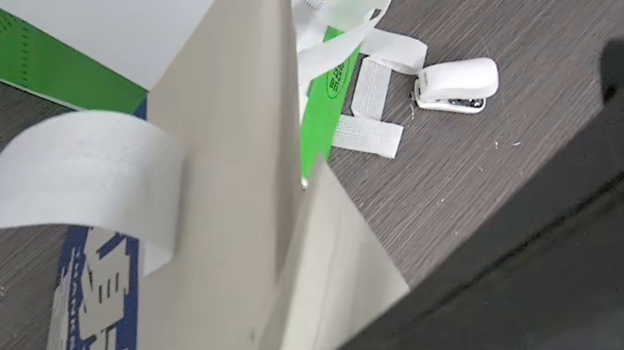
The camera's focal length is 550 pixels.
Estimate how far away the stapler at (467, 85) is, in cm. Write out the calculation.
Real span ~ 6.2 cm
Endpoints: (413, 85), (497, 85)
Span in the image = 497 - 413 = 84 px
Distance from the camera = focal length * real span / span in the image = 550 * 6.2 / 84 = 40.6 cm
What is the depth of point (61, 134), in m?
0.130
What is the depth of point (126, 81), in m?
0.324
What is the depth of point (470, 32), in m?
0.467
